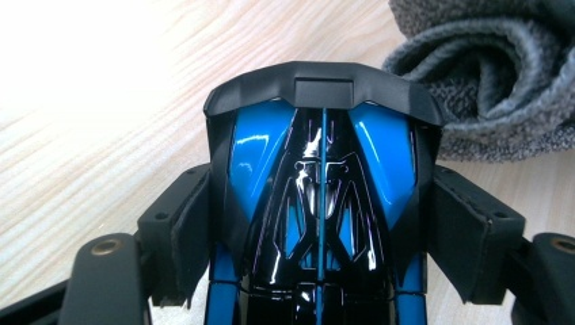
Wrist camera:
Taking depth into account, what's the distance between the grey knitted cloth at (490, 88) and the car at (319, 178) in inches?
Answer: 2.7
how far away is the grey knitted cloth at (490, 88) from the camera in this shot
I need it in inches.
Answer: 3.8
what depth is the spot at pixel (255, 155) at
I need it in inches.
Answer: 3.2
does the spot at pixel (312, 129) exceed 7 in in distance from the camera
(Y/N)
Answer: N
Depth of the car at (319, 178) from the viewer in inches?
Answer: 3.1
